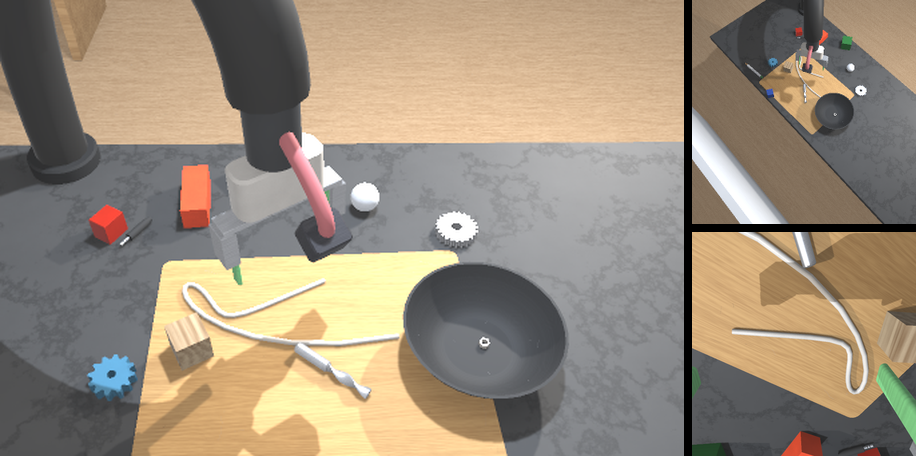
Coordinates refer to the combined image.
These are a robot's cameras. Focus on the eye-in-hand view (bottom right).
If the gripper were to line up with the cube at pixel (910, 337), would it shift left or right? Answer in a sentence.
The side of the gripper that the cube at pixel (910, 337) is on is the right.
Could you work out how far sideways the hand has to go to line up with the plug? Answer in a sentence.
The lateral move that lines the hand up with the plug is 0.092 meters right.
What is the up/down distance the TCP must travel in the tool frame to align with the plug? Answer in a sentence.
Relative to where the jaws point in the wrist view, the plug is 0.199 meters down.
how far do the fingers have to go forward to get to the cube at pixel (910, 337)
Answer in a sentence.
Measured along the approach axis, the fingertips are short of the cube at pixel (910, 337) by 0.053 meters.
